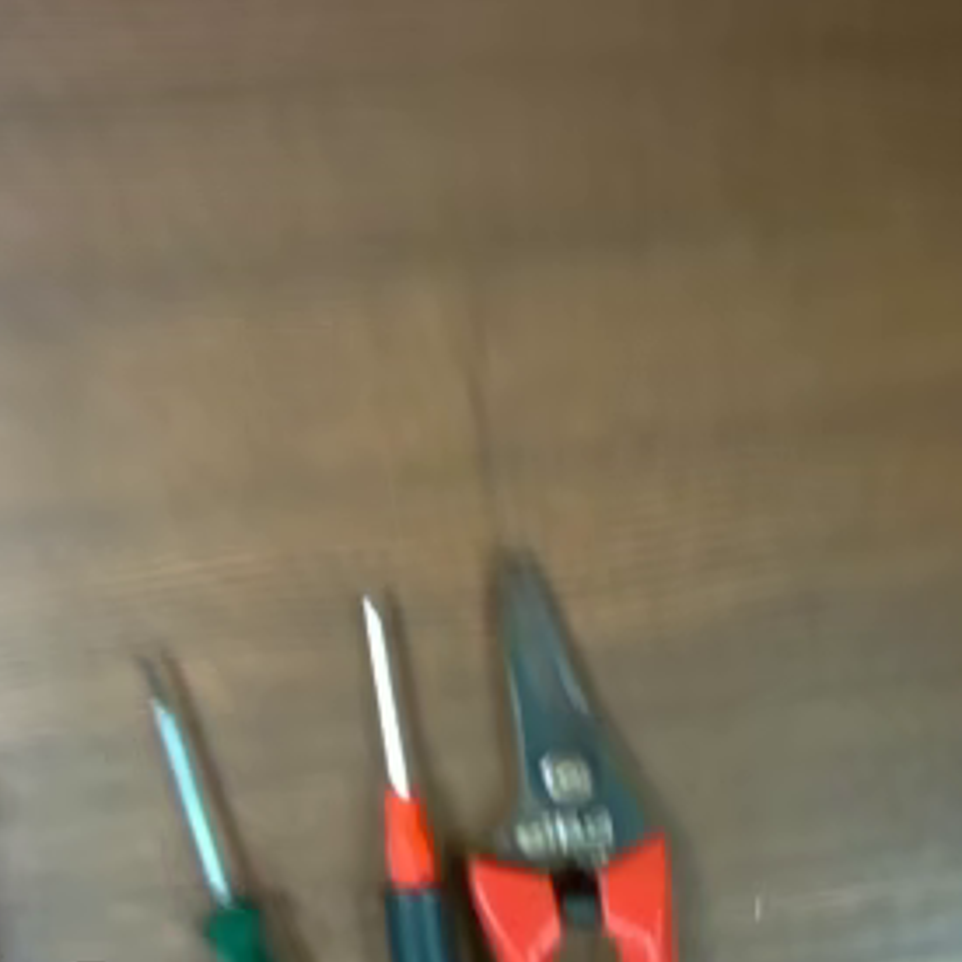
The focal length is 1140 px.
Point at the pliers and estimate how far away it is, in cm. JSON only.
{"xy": [575, 872], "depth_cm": 29.2}
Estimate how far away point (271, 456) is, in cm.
29.3
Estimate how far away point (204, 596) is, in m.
0.29
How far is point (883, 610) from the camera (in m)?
0.32
